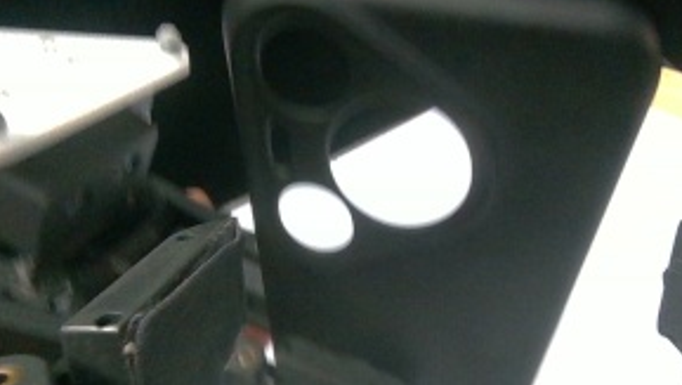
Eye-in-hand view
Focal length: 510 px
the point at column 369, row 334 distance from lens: 0.134 metres
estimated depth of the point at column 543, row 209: 0.104 metres
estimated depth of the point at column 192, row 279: 0.077 metres
